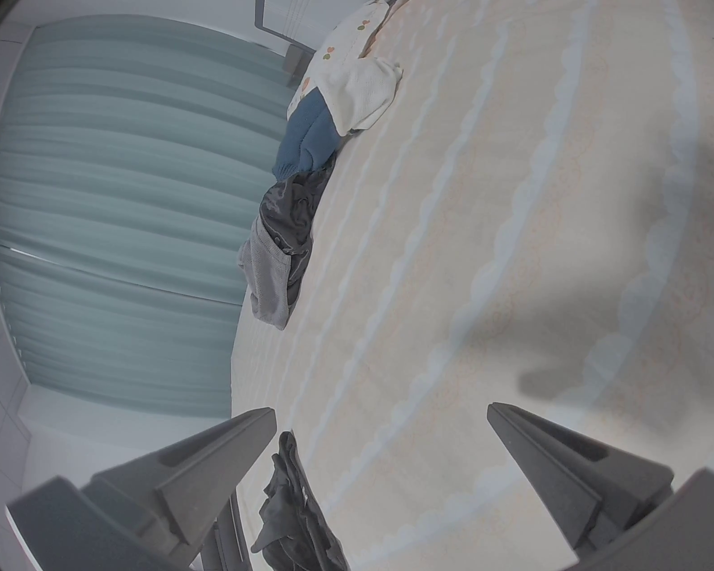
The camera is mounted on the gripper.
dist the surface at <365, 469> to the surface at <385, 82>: 45 cm
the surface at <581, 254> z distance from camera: 8 cm
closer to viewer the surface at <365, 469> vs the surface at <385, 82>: the surface at <365, 469>
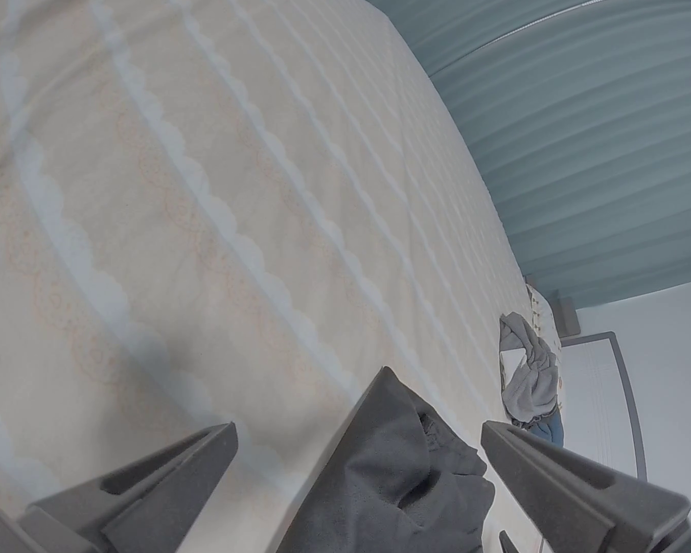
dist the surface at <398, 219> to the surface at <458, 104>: 130 cm
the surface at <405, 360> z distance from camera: 24 cm
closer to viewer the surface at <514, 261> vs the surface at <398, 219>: the surface at <398, 219>
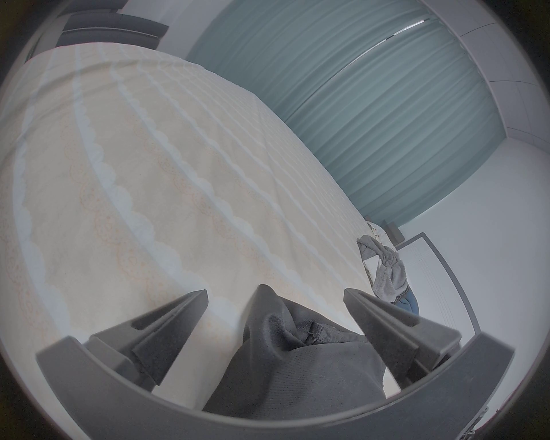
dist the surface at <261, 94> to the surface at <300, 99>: 39 cm
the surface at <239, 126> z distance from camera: 30 cm
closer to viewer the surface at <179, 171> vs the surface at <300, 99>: the surface at <179, 171>
